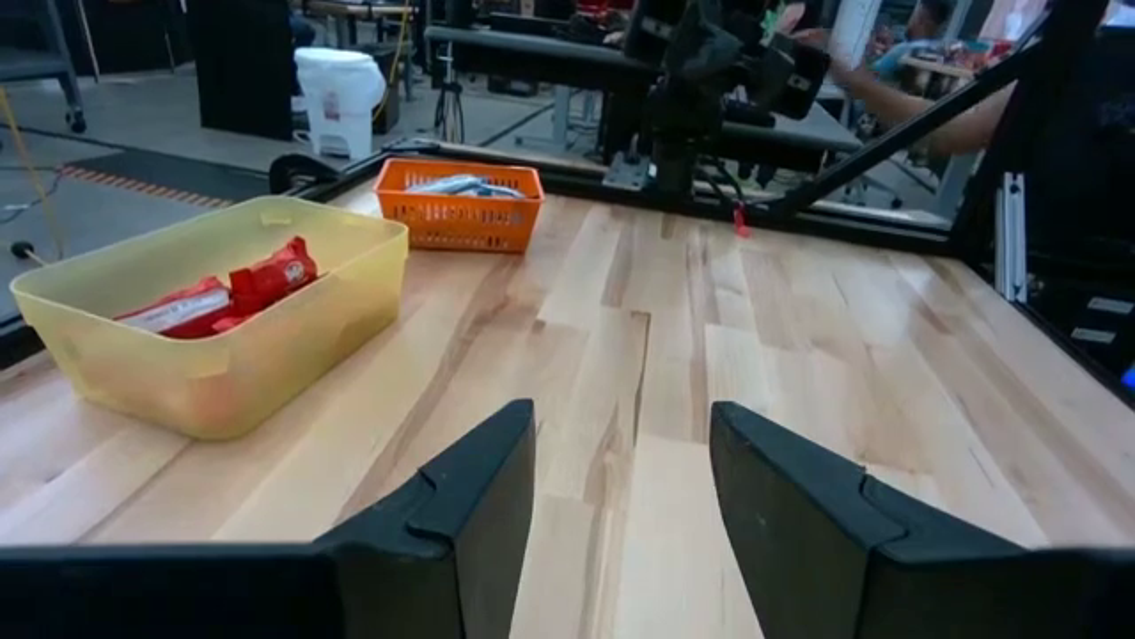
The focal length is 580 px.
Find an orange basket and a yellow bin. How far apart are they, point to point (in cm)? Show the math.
Orange basket: pixel (458, 222), depth ≈ 52.1 cm
Yellow bin: pixel (210, 384), depth ≈ 27.1 cm
Gap in the image plane ≈ 13.9 cm
Depth gap = 52.1 − 27.1 = 25.0 cm
Distance = √(gap in the image plane² + depth gap²) = √(13.9² + 25.0²) = 28.6 cm
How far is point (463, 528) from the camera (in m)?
0.061
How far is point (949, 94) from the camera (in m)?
0.626
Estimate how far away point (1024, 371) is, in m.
0.456
